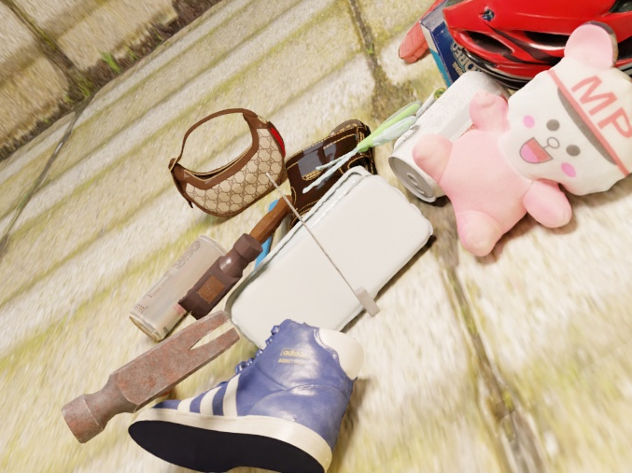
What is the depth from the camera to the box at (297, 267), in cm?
84.3
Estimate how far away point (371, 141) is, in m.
0.92
